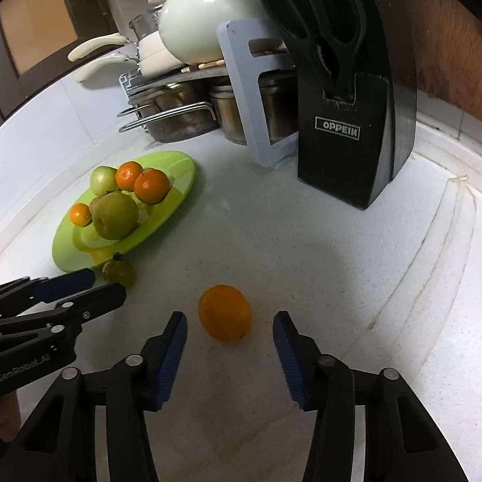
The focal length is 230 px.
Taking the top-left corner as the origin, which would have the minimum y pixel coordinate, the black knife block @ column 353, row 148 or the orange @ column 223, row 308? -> the black knife block
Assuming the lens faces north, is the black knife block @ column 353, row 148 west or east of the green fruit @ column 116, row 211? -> east
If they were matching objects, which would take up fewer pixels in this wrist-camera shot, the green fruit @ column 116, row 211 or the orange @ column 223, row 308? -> the green fruit
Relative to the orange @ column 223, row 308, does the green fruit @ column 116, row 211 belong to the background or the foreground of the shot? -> the background
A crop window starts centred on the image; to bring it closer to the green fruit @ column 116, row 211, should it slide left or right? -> left
